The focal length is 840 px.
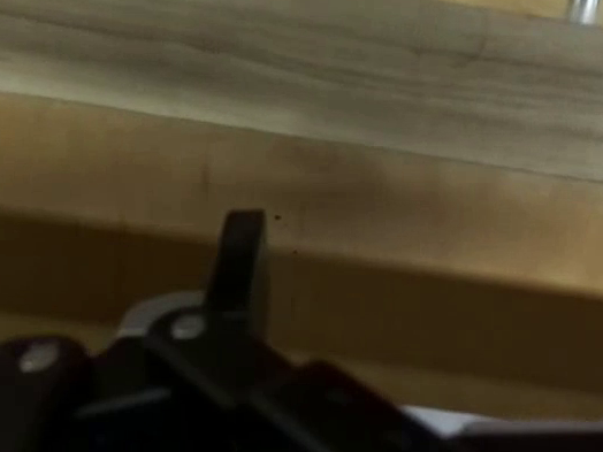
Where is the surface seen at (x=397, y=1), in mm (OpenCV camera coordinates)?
(17, -39, 144)

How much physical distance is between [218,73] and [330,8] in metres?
0.024

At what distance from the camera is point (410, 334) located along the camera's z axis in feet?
0.927

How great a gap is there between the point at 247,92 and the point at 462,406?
17.4cm

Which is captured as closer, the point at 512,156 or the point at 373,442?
the point at 373,442

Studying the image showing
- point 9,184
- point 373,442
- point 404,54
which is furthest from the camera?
point 9,184

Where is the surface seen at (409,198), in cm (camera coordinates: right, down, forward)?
(3.4, -0.9, 26.6)

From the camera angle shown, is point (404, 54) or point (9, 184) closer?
point (404, 54)

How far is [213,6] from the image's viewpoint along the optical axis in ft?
0.482

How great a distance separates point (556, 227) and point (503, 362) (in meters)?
0.050

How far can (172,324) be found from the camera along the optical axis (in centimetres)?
11.8

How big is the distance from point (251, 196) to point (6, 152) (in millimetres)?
78

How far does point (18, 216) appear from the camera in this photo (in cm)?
27.4

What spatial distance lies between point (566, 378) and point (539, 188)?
0.225 ft

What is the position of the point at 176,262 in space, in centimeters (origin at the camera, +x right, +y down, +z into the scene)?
(-4.0, 1.1, 27.7)

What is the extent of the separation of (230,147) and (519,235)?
9.7cm

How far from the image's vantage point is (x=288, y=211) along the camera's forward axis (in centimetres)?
26.9

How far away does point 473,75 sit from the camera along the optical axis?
0.486 ft

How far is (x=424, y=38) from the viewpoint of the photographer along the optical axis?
0.146 meters

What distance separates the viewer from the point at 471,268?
0.274 metres

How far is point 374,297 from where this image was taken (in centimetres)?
27.9

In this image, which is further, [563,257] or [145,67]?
[563,257]

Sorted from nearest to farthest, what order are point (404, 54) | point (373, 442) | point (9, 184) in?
point (373, 442), point (404, 54), point (9, 184)
